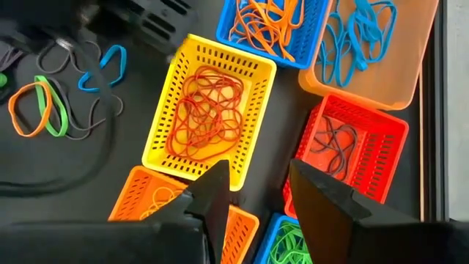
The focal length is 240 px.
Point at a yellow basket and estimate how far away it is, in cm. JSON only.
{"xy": [201, 52], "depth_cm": 28.4}
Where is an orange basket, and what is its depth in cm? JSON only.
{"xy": [147, 180], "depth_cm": 29.2}
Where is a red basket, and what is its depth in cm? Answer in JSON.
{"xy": [382, 129], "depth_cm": 31.2}
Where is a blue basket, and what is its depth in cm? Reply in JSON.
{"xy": [306, 36], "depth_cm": 29.4}
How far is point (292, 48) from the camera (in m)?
0.323
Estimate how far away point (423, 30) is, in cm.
28.6
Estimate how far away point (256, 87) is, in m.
0.305
